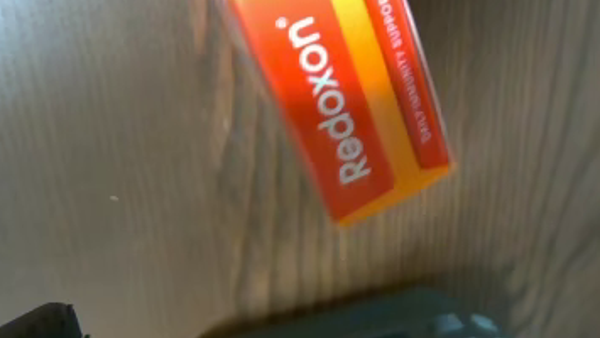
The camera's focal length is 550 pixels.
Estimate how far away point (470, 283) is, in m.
0.37
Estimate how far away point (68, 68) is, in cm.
24.6
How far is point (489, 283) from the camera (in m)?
0.37
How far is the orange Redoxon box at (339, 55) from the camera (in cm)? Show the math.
Physical size ~ 3.7 cm
Edge pixels: (269, 89), (411, 21)
Size in pixels = sqrt((411 - 269)**2 + (89 - 21)**2) = 157 px
Depth = focal length * physical size / size in pixels = 550 * 3.7 / 157 = 13.0 cm
